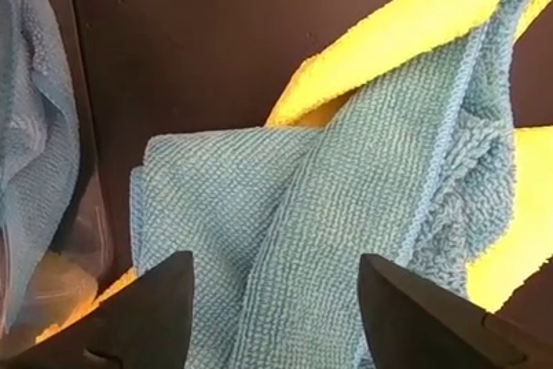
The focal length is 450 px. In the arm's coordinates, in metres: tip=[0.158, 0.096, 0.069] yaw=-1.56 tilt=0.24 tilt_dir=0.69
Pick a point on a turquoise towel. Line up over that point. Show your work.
Turquoise towel: at (348, 218)
Spot straight below the gripper: (286, 246)
Error right in the picture: about 0.018 m
Error up in the picture: about 0.007 m
Picture right, in the arm's axes = (cos(yaw), sin(yaw)) = (cos(-1.56), sin(-1.56)) = (0.011, -1.000)
Picture up, in the arm's axes = (-sin(yaw), cos(yaw)) = (1.000, 0.011)
Move = error right * picture right + error up * picture up = 0.018 * (0.011, -1.000) + 0.007 * (1.000, 0.011) = (0.007, -0.018) m
New position = tip + move = (0.158, 0.096) + (0.007, -0.018) = (0.165, 0.078) m
Length of the move = sqrt(0.007^2 + (-0.018)^2) = 0.019 m
Lined up before the move (within 0.02 m)? 0.019 < 0.02, so yes
